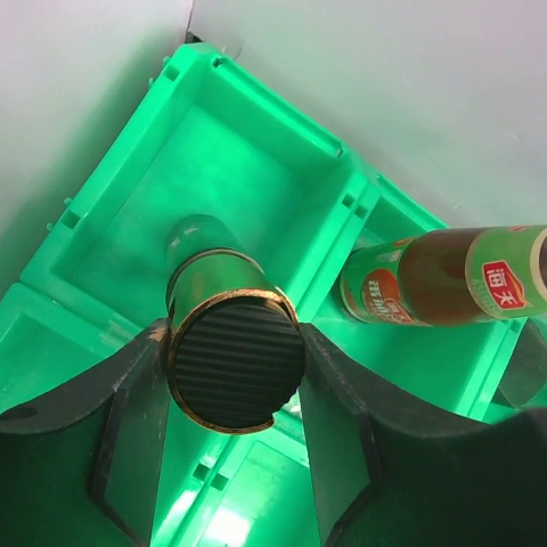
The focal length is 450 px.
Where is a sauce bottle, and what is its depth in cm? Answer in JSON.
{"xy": [464, 276], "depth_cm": 19.9}
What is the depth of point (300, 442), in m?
0.22
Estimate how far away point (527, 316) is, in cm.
18.9
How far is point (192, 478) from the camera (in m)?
0.21
